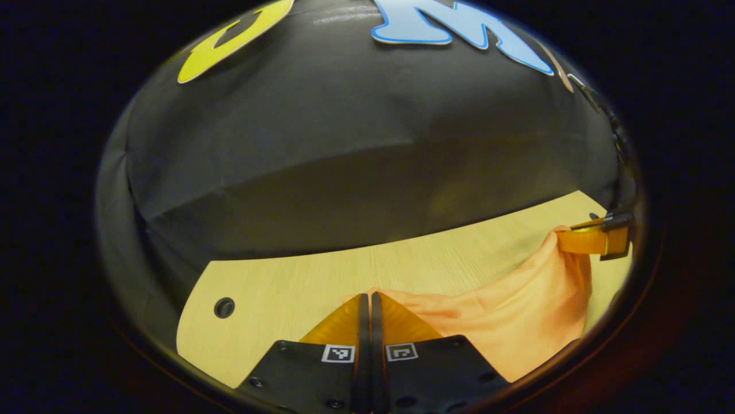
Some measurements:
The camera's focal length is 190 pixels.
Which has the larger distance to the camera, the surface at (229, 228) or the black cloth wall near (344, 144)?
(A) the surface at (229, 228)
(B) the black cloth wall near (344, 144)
(A)
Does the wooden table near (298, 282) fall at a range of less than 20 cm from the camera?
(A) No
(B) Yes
(A)
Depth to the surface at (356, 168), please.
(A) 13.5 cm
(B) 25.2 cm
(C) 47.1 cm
(B)
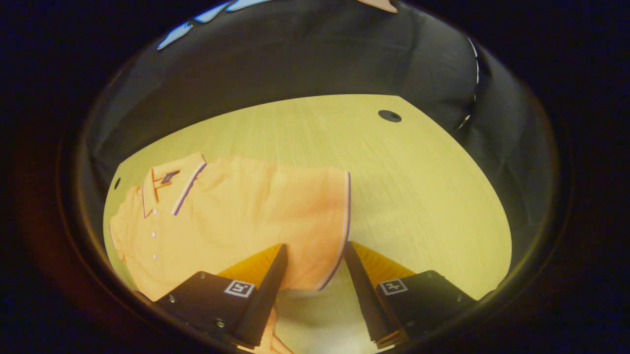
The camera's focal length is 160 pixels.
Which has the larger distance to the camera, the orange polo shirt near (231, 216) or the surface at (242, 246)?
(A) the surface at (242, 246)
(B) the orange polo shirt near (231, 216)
(B)
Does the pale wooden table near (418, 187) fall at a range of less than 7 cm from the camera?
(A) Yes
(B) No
(B)
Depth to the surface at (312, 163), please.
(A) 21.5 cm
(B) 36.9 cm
(A)
